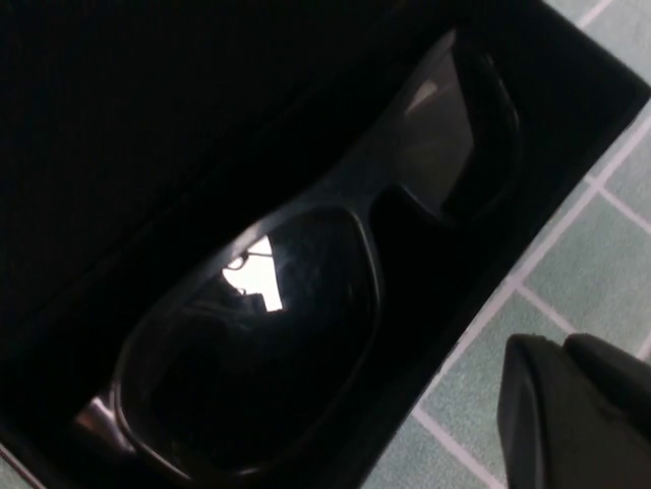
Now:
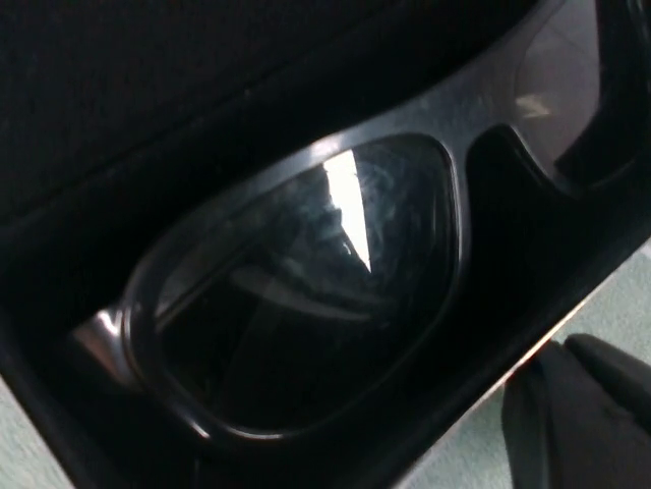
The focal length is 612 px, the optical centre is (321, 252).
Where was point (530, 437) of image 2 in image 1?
on the gripper
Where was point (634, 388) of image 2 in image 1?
on the gripper
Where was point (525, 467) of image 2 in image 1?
on the gripper
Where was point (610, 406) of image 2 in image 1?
on the gripper
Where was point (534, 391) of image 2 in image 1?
on the gripper
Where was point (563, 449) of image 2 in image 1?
on the gripper
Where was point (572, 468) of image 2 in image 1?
on the gripper
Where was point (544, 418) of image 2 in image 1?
on the gripper
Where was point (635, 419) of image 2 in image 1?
on the gripper
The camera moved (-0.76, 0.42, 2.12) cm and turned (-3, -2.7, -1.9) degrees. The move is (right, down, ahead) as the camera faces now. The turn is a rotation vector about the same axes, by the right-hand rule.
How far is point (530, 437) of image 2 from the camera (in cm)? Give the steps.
In image 1: it moves with the camera, so can't triangulate
Depth by eye ≈ 9.3 cm
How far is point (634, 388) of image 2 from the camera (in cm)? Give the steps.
In image 1: it moves with the camera, so can't triangulate
Depth by eye ≈ 9.0 cm
